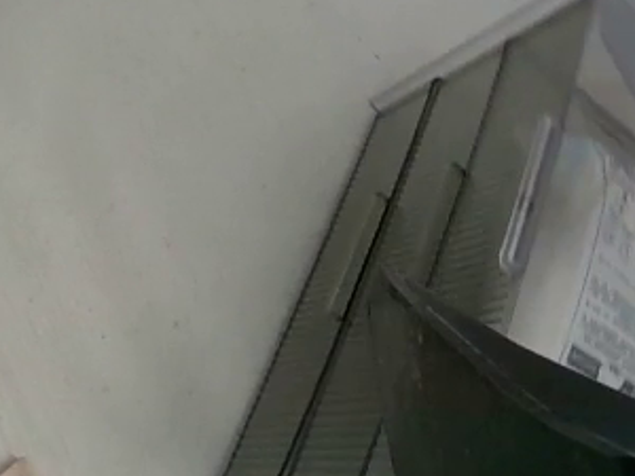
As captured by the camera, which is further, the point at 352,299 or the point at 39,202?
the point at 352,299

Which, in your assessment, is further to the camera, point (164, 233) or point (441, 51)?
point (441, 51)

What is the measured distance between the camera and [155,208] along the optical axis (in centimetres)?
40.2

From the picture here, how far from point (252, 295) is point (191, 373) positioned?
0.053 metres

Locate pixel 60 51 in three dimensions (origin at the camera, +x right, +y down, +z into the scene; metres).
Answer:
(-0.127, -0.092, 0.393)

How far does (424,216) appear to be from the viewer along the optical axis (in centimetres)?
38.5

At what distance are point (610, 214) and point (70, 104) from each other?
9.55 inches

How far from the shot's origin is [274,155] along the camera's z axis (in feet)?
1.475

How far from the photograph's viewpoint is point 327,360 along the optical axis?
1.252ft

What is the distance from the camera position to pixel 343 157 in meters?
0.476

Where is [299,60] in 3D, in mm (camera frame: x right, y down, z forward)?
(-11, -102, 475)

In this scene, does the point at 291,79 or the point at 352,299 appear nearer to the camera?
the point at 352,299

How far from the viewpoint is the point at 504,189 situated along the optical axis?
0.346 metres

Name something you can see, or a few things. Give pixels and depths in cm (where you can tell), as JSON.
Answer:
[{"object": "tall clear acrylic drawer box", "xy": [477, 235]}, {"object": "white packet", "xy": [612, 254], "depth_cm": 33.4}]

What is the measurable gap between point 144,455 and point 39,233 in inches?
4.39

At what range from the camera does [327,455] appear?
0.342m

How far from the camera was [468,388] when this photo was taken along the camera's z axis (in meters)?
0.105

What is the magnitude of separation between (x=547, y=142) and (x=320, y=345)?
0.137 m
